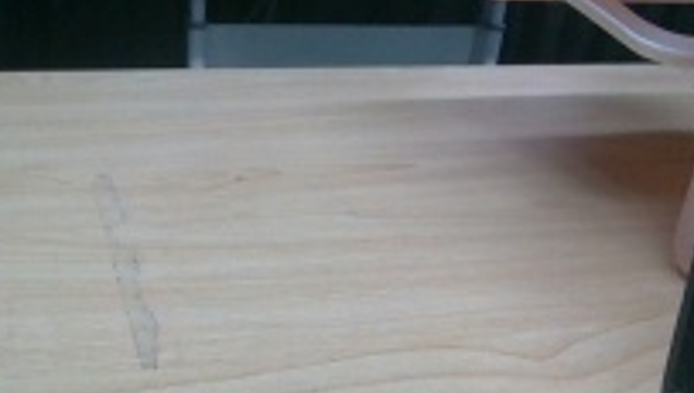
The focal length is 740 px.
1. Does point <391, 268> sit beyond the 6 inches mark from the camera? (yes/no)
yes
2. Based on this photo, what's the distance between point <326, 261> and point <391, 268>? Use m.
~0.030 meters
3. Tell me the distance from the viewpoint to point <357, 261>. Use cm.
~35.4 centimeters
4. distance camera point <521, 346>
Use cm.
~30.9 centimeters
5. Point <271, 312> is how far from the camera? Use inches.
~12.1 inches
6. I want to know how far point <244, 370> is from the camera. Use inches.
~10.6 inches
